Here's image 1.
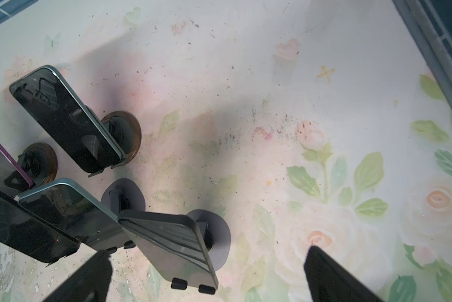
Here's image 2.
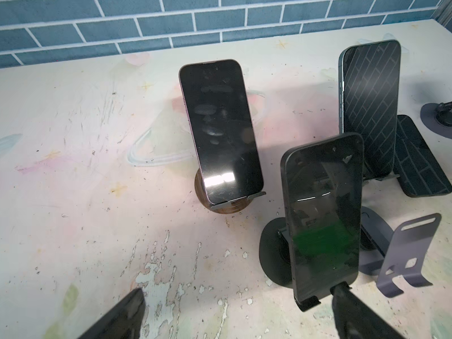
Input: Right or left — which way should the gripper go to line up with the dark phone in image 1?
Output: left
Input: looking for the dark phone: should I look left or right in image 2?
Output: right
